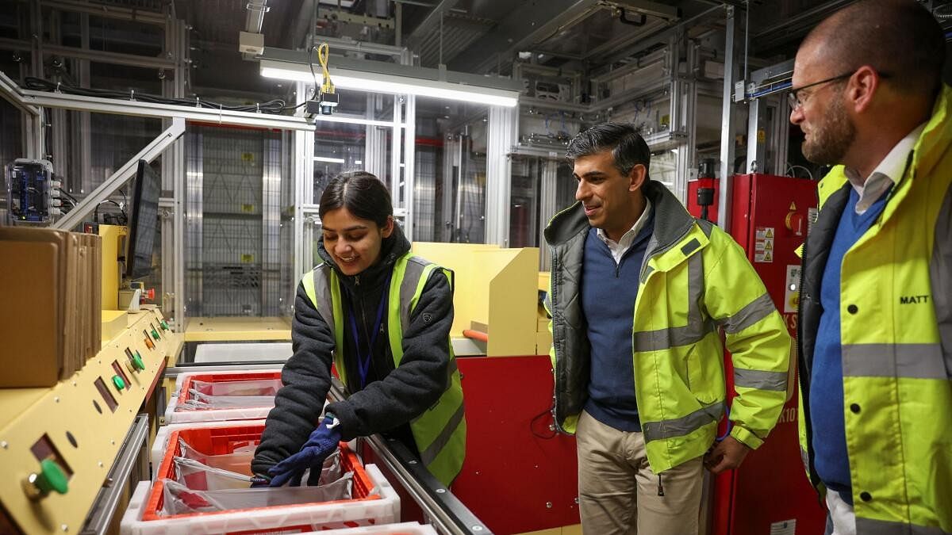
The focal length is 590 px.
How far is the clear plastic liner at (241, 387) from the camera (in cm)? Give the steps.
Edges: (192, 387), (279, 387)
True span ≈ 32.4 cm
Span in pixels = 279 - 192 = 87 px
Depth = focal length × true span / span in pixels = 590 × 32.4 / 87 = 219.7 cm
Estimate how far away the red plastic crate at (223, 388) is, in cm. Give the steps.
Edges: (180, 389), (279, 388)
True span ≈ 37.4 cm
Span in pixels = √((279 - 180)² + (389 - 388)²) = 99 px
Depth = focal length × true span / span in pixels = 590 × 37.4 / 99 = 222.9 cm
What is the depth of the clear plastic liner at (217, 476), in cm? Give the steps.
Edges: (174, 462), (251, 484)
True span ≈ 18.9 cm
Span in pixels = √((251 - 174)² + (484 - 462)²) = 80 px
Depth = focal length × true span / span in pixels = 590 × 18.9 / 80 = 139.4 cm
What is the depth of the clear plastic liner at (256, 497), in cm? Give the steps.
Edges: (163, 497), (351, 491)
True span ≈ 38.9 cm
Span in pixels = √((351 - 163)² + (497 - 491)²) = 188 px
Depth = focal length × true span / span in pixels = 590 × 38.9 / 188 = 122.1 cm
